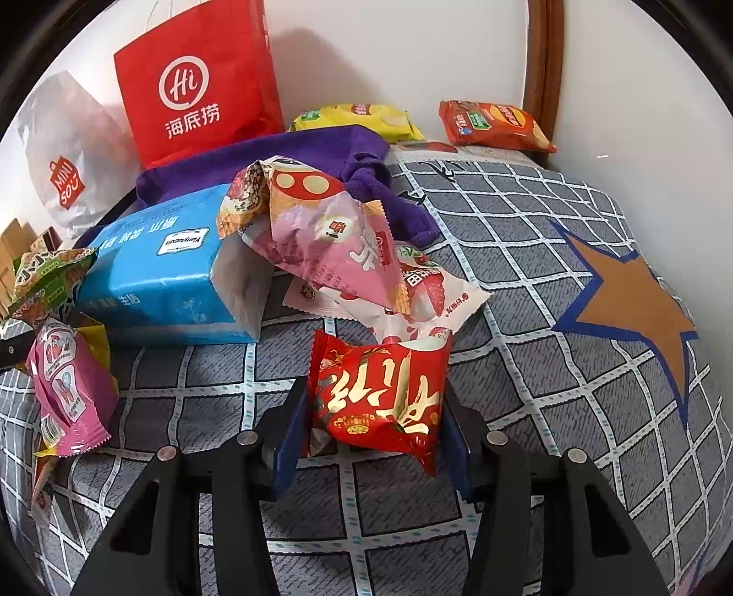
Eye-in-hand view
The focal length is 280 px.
Looking at the surface at 215,207 and the surface at 563,414, the camera sits closer to the surface at 563,414.
The estimated depth of the surface at 182,294 from the camera is 10.0 cm.
Compared with the surface at 403,496, the surface at 382,145 is farther from the lens by 18.6 cm.
The real-world distance between the surface at 215,207 and the surface at 403,496 is approximately 15.6 cm.
The distance from the camera to the surface at 369,314 comes out to 13.3 cm.
The camera sees the surface at 560,322 at a depth of 13.6 cm.
The distance from the surface at 560,322 to the surface at 563,414 is 5.8 cm.
